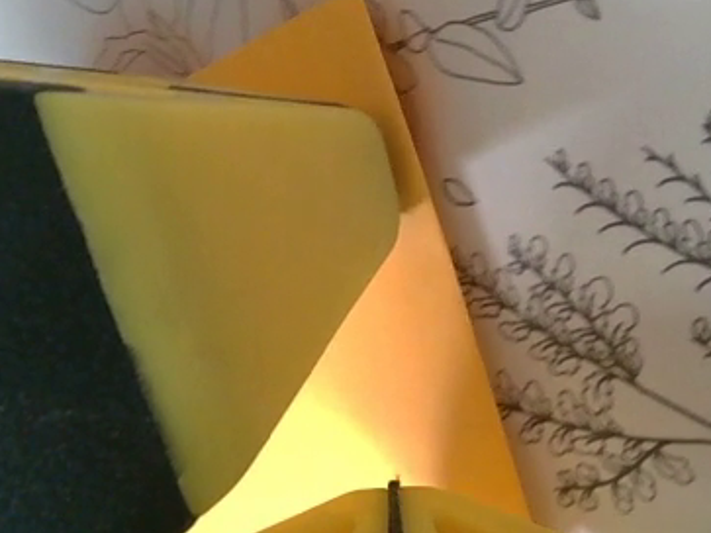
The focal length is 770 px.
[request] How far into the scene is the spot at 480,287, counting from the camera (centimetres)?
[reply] 9.2 cm.
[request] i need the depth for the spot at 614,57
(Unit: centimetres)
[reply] 7.2 cm.
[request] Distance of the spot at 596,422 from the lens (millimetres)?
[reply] 87 mm.
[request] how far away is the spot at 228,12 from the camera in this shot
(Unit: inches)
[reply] 4.1 in.
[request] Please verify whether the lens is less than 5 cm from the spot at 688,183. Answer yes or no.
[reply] No.
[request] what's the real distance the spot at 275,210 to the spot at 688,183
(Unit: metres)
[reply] 0.039 m.
